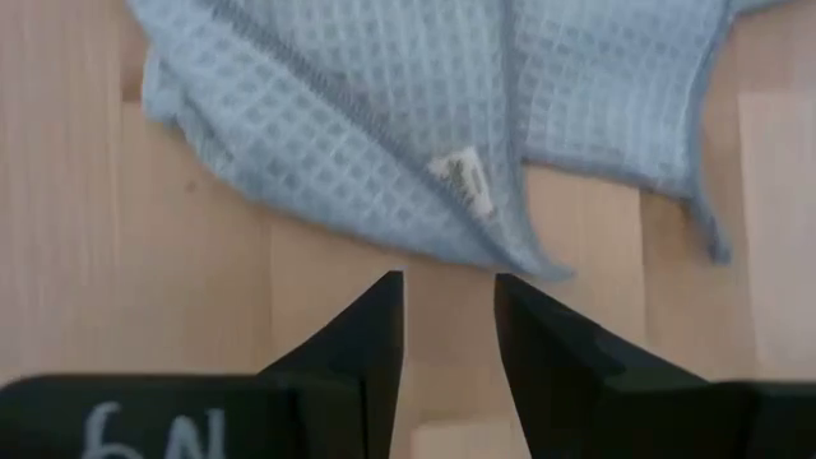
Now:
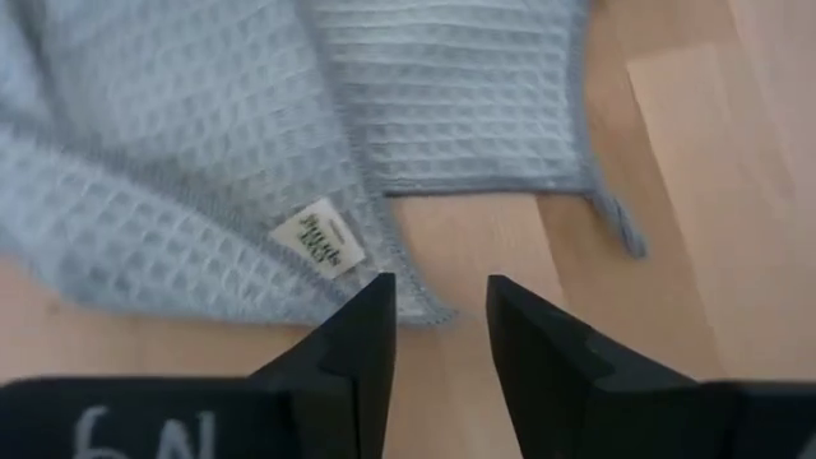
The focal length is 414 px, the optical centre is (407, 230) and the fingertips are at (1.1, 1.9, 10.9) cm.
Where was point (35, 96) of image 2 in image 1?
out of view
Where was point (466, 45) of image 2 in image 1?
[618, 43]
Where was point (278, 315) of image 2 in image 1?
[423, 242]
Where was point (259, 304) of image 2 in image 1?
[408, 227]
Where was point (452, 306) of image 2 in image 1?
[566, 268]
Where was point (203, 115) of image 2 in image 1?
[381, 40]
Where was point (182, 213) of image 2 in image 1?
[351, 128]
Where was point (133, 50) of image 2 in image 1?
out of view
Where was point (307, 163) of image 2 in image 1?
[467, 112]
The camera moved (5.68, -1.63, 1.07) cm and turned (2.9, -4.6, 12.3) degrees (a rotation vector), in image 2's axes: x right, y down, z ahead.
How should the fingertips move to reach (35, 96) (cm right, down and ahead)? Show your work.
Match in image 1: out of view, so can't triangulate
Depth ≈ 12.9 cm
Right of the camera = (x − centre x) × depth ÷ focal length = (35 − 407) × 12.9 ÷ 414 = -11.6 cm
Down from the camera = (y − centre y) × depth ÷ focal length = (96 − 230) × 12.9 ÷ 414 = -4.2 cm
Offset = (right, down, depth) − fingertips = (-11.6, -4.2, 12.9) − (1.1, 1.9, 10.9) = (-12.7, -6.1, 2.0) cm
If I closed now, would that point be between the fingertips? no
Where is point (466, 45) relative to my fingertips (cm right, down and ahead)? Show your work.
Match in image 1: (618, 43)
Lens distortion: small
With the camera's turn undone = (618, 43) rotated by (-2.9, 4.6, -12.3) degrees = (611, 16)
Disparity in x = 611 − 466 = 145 px
Pixels from centre = 611 − 407 = 204 px
Depth = (focal length × move right − pixels from centre × move ahead) ÷ disparity = (414 × 5.68 − 204 × 1.07) ÷ 145 = (2351.52 − 218.28) ÷ 145 = 2133.24 ÷ 145 = 14.7 cm
Right of the camera = (x − centre x) × depth ÷ focal length = (466 − 407) × 14.7 ÷ 414 = 2.1 cm
Down from the camera = (y − centre y) × depth ÷ focal length = (45 − 230) × 14.7 ÷ 414 = -6.6 cm
Offset = (right, down, depth) − fingertips = (2.1, -6.6, 14.7) − (1.1, 1.9, 10.9) = (1.0, -8.5, 3.8) cm
If I closed now, would that point be between the fingertips? no
